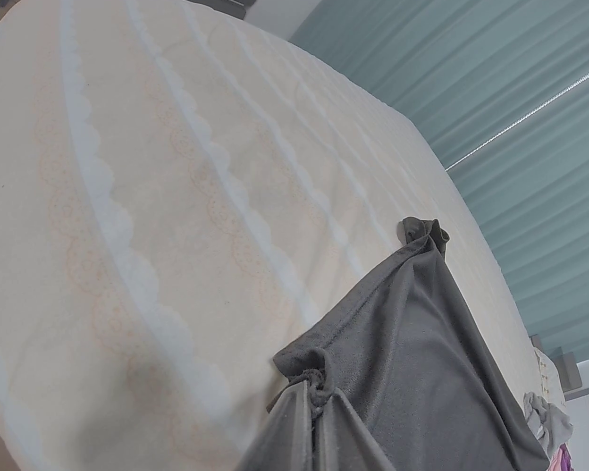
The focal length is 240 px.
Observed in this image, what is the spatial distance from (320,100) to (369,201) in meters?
0.194

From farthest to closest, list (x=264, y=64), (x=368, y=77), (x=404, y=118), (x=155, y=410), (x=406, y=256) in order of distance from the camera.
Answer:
(x=368, y=77)
(x=404, y=118)
(x=264, y=64)
(x=406, y=256)
(x=155, y=410)

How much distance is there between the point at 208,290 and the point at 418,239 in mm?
223

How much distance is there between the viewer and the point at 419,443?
0.430 feet

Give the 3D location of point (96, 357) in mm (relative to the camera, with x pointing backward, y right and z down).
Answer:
(-74, -79, 45)

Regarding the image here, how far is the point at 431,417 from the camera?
155mm

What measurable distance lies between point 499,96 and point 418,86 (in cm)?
49.6

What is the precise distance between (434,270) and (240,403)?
24.0 cm

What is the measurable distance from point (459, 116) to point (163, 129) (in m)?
1.652

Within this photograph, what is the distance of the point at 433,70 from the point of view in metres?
1.237

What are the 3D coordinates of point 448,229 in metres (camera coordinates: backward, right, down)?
(-0.480, 0.337, -0.021)

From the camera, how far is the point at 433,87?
1271mm

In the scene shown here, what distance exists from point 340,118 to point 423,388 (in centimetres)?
37.6

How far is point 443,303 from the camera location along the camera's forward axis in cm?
25.4

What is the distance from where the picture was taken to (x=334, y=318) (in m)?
0.150

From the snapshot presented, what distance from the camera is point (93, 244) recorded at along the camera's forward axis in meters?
0.094

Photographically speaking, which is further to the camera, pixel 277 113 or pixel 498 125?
pixel 498 125

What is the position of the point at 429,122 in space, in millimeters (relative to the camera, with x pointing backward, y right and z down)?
(-1347, 830, -730)

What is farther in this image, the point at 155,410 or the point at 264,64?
the point at 264,64

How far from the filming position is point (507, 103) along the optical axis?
101.5cm

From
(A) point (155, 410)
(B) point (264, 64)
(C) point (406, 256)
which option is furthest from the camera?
(B) point (264, 64)

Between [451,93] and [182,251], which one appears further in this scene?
[451,93]

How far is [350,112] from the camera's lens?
1.401 ft
